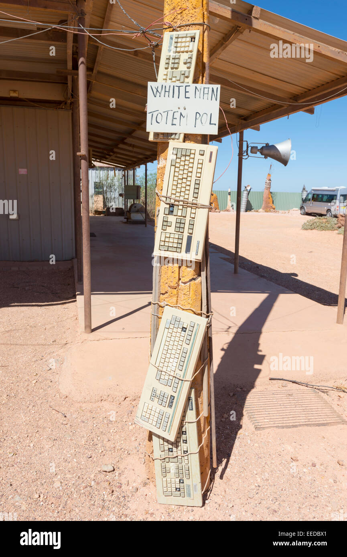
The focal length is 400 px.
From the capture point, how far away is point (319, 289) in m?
8.05

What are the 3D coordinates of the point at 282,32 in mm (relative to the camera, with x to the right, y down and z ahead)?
(1175, -2665, 4320)

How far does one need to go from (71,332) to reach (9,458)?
2.17 meters

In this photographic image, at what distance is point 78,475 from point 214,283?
4.72 meters

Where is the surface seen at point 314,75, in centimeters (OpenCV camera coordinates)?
(180, -259, 509)

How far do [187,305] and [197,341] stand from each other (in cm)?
22

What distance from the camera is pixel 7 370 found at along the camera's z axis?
3830 millimetres

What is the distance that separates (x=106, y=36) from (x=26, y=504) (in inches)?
201

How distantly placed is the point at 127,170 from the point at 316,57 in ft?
58.0

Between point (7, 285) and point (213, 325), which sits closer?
point (213, 325)

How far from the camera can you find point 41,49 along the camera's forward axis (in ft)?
18.9

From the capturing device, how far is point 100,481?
2504 millimetres

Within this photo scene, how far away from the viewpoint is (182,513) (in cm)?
227

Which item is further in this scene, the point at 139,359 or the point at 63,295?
the point at 63,295

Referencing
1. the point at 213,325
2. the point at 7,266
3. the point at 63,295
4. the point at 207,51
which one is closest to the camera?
the point at 207,51

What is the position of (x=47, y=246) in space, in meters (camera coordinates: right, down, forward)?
(-2.62, -0.67, 8.30)

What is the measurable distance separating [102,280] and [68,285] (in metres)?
0.65

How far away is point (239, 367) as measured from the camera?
401cm

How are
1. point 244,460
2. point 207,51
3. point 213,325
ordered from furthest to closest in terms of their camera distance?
1. point 213,325
2. point 244,460
3. point 207,51

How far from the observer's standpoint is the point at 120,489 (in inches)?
96.3

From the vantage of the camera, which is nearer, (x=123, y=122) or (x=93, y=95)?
(x=93, y=95)

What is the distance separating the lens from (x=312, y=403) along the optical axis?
3.55 m

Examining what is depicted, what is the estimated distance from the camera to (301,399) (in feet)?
11.8
